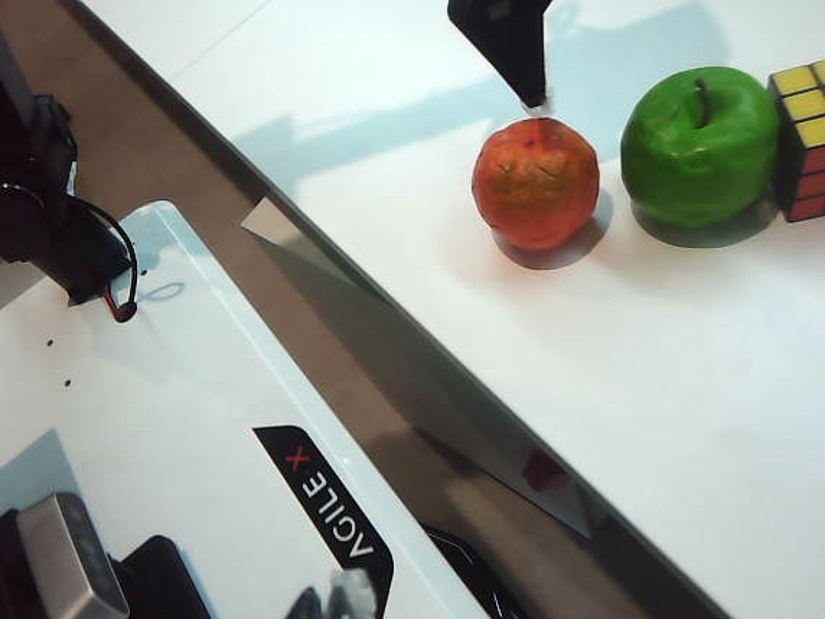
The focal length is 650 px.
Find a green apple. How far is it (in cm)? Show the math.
Position in the image: (700, 143)
Endpoints: (700, 68), (700, 225)
Span in the image = 225 - 68 = 157 px
Actual span ~ 8.1 cm
Distance from the camera = focal length * actual span / span in the image = 650 * 8.1 / 157 = 33.5 cm
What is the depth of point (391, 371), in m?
0.90
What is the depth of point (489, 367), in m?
0.38
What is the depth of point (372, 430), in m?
1.24
